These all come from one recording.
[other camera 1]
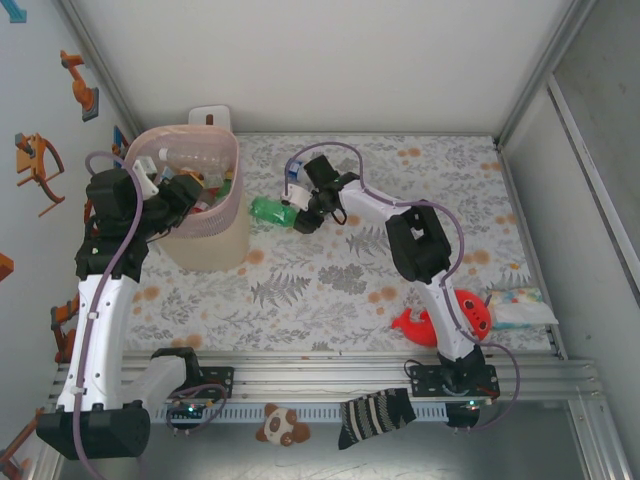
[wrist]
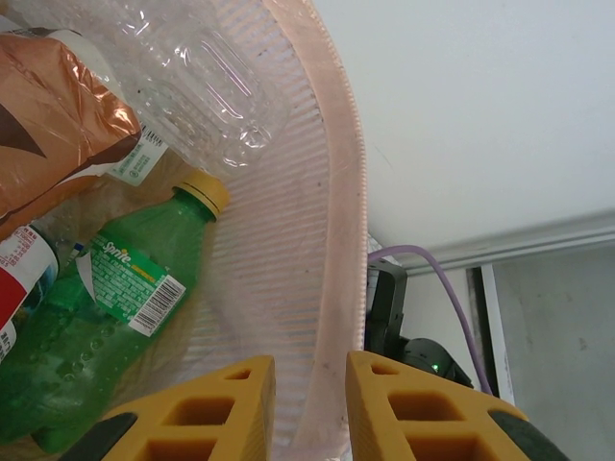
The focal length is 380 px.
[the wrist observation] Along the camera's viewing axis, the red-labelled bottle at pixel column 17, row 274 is 15.6 cm out.
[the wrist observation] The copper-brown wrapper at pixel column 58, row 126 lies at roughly 13.1 cm from the camera.
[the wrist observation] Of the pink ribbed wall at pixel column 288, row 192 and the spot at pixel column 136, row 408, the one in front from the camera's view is the spot at pixel column 136, row 408.
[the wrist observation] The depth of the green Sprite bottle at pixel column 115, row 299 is 18.6 cm.
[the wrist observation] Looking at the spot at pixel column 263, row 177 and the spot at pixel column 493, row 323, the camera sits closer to the spot at pixel column 263, row 177.
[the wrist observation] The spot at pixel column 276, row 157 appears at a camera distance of 23.7 cm.
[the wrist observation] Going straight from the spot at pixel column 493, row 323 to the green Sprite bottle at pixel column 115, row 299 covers 94.9 cm.
